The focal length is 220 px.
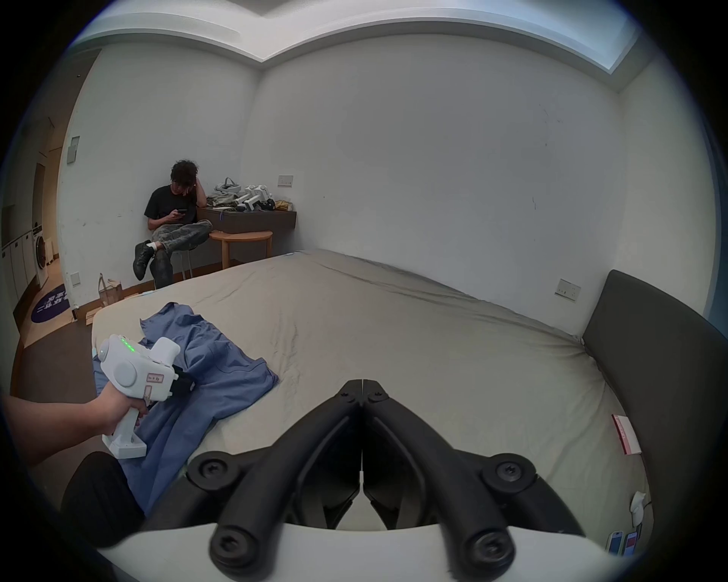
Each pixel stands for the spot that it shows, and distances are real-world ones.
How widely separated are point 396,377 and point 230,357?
1.377ft

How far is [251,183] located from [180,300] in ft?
5.407

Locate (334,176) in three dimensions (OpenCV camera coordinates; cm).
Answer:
(-21.1, -82.1, 138.2)

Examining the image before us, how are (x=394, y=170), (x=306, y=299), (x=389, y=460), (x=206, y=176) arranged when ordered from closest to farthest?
1. (x=389, y=460)
2. (x=306, y=299)
3. (x=394, y=170)
4. (x=206, y=176)

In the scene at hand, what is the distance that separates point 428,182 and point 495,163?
0.422 metres

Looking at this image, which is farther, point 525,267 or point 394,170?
point 394,170

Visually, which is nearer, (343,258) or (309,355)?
(309,355)

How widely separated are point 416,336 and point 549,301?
38.76 inches

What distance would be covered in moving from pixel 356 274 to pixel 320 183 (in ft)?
2.676

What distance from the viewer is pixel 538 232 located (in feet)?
3.046

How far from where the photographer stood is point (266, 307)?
2.337 ft

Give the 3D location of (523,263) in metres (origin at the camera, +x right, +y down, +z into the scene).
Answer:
(0.923, -0.159, 1.017)

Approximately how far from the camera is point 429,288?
1.164 m

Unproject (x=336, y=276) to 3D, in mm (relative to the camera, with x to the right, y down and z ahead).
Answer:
(-146, -75, 1104)

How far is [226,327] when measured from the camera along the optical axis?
55.8 cm

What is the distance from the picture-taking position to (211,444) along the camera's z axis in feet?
0.824

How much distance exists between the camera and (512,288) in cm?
108.4

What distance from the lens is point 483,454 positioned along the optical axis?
32.1 cm

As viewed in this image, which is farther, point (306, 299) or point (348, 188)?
point (348, 188)

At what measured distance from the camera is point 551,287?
0.962 metres

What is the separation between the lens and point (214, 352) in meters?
0.420

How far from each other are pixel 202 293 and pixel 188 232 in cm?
64.7

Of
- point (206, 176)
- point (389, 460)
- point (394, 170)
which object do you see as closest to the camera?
point (389, 460)
